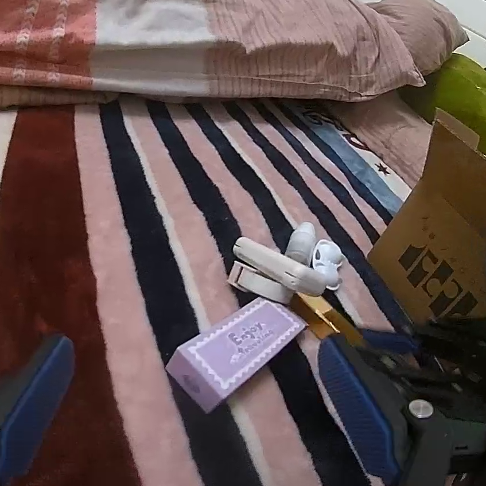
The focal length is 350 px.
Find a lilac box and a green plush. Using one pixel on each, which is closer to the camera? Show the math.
Lilac box: pixel (221, 358), depth ≈ 18.7 cm
Green plush: pixel (463, 89), depth ≈ 58.2 cm
Depths: 18.7 < 58.2
Closer: lilac box
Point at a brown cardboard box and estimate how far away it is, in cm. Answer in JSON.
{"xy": [428, 255], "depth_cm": 27.5}
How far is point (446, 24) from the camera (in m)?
0.523
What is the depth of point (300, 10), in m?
0.499
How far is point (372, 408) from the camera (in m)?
0.076
